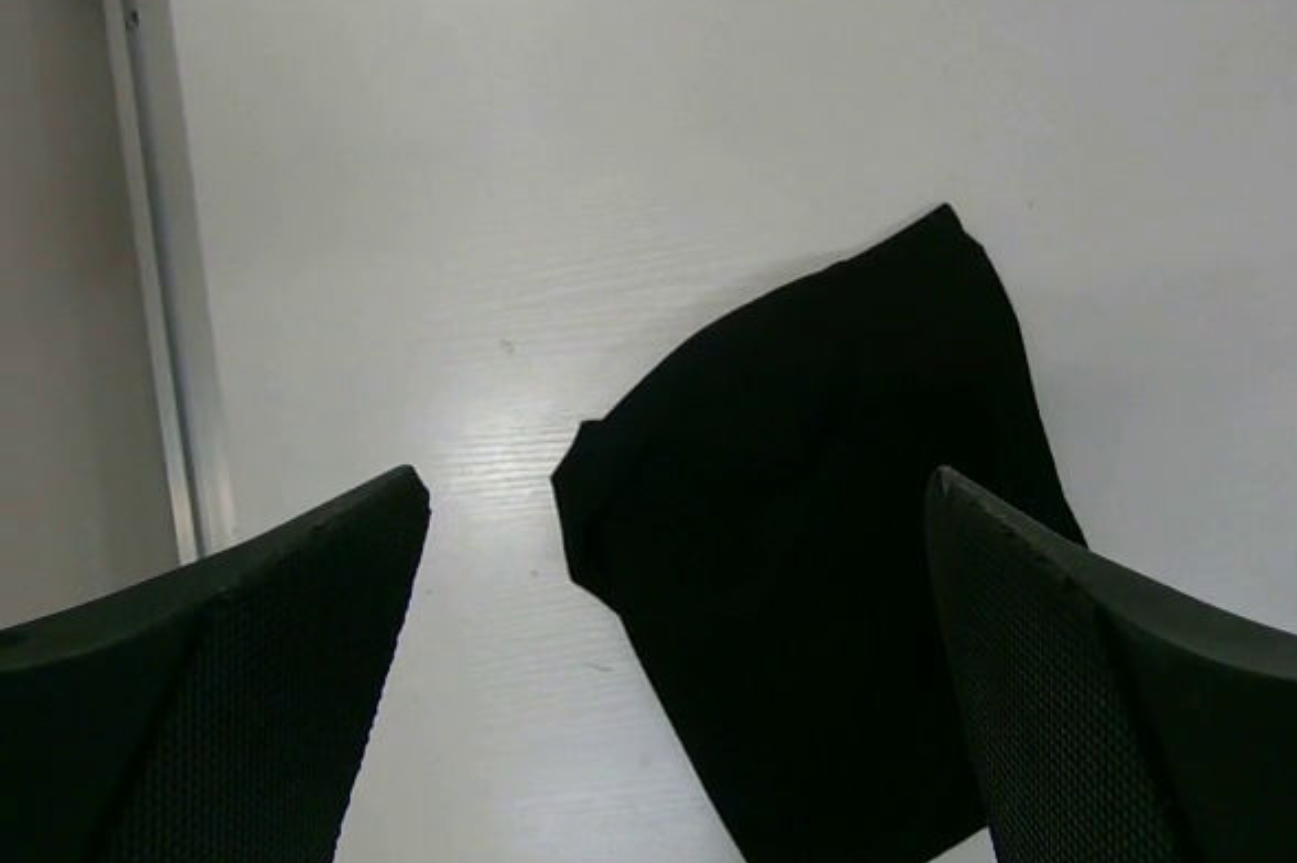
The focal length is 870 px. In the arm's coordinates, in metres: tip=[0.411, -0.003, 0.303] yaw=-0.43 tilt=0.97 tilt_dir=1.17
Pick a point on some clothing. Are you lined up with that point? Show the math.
Clothing: at (740, 507)
Spot straight below the gripper: (715, 464)
Gap right in the picture ≈ 0.013 m
Gap up in the picture ≈ -0.021 m
Picture right, in the arm's axes = (cos(yaw), sin(yaw)) = (cos(-0.43), sin(-0.43)) = (0.909, -0.417)
Picture up, in the arm's axes = (-sin(yaw), cos(yaw)) = (0.417, 0.909)
Move = gap right · picture right + gap up · picture up = 0.013 · (0.909, -0.417) + (-0.021) · (0.417, 0.909) = (0.003, -0.025) m
Target = tip + move = (0.411, -0.003) + (0.003, -0.025) = (0.414, -0.028) m
Length of the move = √(0.003² + (-0.025)²) = 0.025 m
Lined up (within 0.02 m)? 0.025 ≥ 0.02, so no
